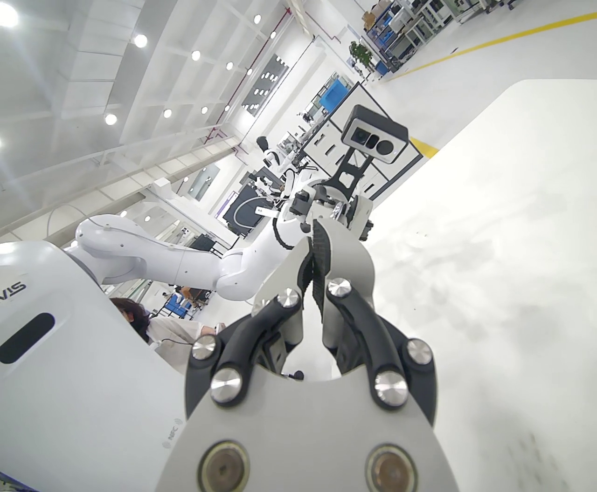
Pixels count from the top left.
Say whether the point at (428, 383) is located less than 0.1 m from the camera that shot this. Yes
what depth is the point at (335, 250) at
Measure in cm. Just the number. 10.1
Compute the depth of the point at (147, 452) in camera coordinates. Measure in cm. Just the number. 27.4
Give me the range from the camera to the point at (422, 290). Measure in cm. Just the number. 33.1
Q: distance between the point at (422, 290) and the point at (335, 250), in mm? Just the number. 295
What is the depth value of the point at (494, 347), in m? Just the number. 0.211
